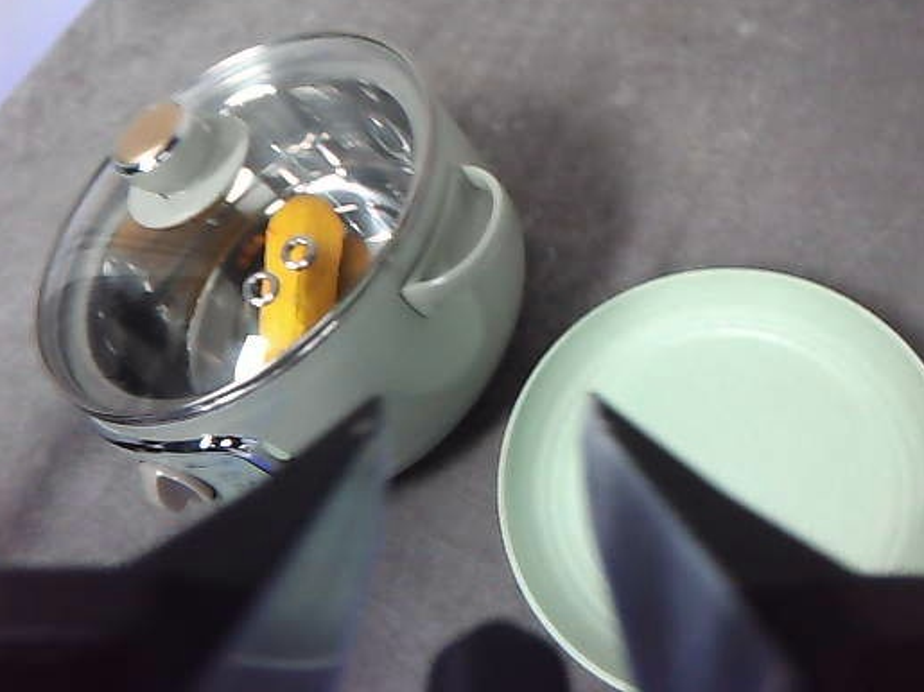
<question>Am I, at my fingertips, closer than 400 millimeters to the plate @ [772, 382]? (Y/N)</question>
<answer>Y</answer>
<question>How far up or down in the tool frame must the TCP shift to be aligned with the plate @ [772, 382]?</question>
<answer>down by 123 millimeters</answer>
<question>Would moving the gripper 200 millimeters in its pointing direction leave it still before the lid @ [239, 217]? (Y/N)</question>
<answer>Y</answer>
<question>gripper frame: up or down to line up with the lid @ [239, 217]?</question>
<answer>down</answer>
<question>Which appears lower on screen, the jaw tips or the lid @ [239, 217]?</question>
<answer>the jaw tips</answer>
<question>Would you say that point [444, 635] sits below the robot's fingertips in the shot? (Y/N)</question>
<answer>Y</answer>
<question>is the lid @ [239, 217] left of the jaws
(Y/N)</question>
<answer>Y</answer>
